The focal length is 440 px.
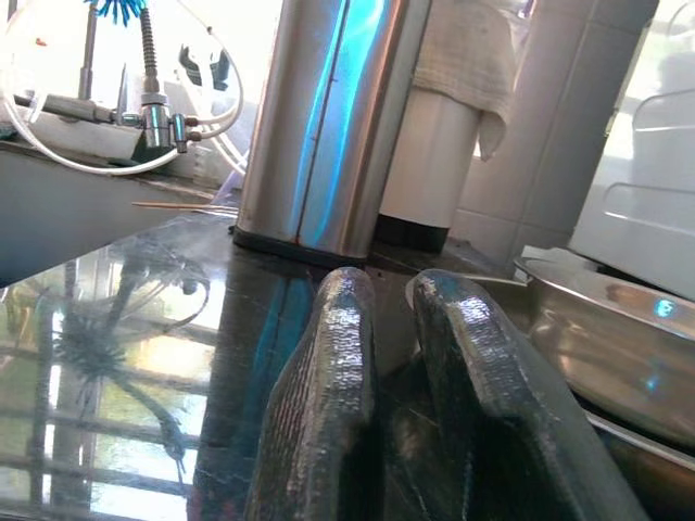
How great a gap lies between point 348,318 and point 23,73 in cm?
67.3

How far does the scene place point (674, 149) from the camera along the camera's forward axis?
0.387 meters

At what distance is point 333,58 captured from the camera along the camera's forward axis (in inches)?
12.25

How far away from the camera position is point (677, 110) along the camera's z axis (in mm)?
397

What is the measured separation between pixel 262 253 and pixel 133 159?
360 mm

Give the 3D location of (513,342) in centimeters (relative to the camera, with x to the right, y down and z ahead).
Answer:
(2.6, 1.3, 6.6)

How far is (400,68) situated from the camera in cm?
31.3

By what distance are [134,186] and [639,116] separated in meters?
0.586

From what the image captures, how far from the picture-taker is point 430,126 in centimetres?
46.6

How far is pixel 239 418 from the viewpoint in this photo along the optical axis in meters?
0.145

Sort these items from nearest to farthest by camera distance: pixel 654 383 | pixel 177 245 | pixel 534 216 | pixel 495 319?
pixel 495 319 < pixel 654 383 < pixel 177 245 < pixel 534 216

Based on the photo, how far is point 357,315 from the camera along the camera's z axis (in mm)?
73

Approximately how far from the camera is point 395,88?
0.316 metres

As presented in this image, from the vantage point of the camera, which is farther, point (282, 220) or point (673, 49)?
point (673, 49)

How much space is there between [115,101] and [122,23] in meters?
0.169

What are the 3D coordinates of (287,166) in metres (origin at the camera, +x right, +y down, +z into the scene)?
(-0.044, -0.068, 0.329)

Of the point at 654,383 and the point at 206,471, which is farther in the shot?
the point at 654,383

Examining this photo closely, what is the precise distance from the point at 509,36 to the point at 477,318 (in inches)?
19.56

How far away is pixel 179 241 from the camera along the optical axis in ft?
1.049

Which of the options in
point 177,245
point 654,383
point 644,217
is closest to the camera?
point 654,383

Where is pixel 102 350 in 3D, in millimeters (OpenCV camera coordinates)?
(-90, 35, 160)

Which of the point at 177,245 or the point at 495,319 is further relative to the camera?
the point at 177,245

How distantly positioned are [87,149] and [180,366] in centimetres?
53.8
